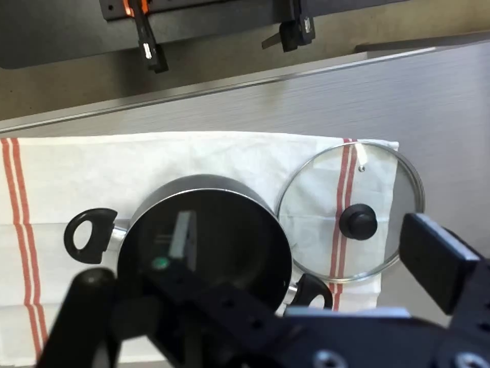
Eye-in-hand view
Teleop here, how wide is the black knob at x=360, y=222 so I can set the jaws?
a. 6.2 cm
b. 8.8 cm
a
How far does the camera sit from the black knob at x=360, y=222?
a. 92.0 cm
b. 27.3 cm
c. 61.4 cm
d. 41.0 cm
c
